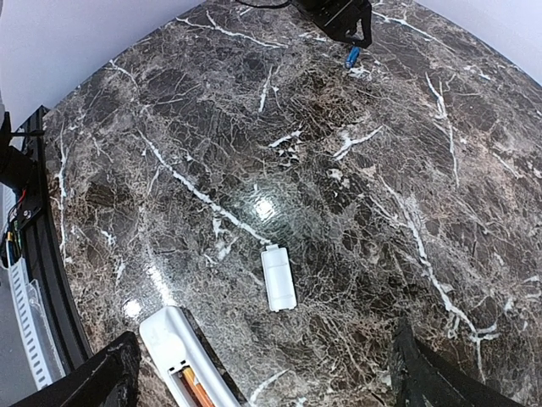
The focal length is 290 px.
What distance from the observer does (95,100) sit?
436mm

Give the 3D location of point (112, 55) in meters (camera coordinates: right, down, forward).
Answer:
(-0.323, -0.317, 0.507)

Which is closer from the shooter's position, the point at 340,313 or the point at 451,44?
the point at 340,313

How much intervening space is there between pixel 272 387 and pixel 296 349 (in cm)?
4.1

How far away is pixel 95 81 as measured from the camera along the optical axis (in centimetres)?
46.6

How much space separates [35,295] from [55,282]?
0.045 metres

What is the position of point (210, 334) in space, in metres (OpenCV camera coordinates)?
(-0.049, 0.120, 0.246)

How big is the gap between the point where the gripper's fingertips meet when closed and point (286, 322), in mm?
155

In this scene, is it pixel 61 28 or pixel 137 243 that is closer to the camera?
pixel 137 243

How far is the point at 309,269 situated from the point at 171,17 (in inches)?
22.72

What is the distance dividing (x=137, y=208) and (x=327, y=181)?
216mm

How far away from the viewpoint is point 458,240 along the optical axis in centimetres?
23.3

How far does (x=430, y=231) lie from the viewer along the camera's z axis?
0.243 meters

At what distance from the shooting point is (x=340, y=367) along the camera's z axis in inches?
8.41

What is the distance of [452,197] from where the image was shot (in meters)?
0.250

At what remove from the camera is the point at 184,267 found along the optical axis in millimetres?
278

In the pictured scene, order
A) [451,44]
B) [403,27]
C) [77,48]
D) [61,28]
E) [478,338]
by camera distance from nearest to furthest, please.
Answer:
[478,338], [451,44], [403,27], [61,28], [77,48]

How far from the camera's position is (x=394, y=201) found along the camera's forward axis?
0.262 m

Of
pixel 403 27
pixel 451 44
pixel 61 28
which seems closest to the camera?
pixel 451 44

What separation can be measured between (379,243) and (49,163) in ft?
1.659

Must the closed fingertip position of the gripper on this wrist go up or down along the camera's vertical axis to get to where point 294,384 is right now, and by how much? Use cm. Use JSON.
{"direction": "down", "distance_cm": 10.2}

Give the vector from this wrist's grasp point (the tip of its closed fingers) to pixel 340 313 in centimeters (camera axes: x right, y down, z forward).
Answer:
(6.6, 4.2, 13.9)

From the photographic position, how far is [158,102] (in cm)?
38.9

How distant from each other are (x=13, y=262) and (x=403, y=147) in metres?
0.569

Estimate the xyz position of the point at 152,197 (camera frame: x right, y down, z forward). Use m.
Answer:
(-0.128, -0.008, 0.321)

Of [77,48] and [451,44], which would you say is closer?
[451,44]

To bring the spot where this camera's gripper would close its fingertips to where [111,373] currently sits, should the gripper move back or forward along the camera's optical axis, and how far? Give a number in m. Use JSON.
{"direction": "back", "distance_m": 0.022}
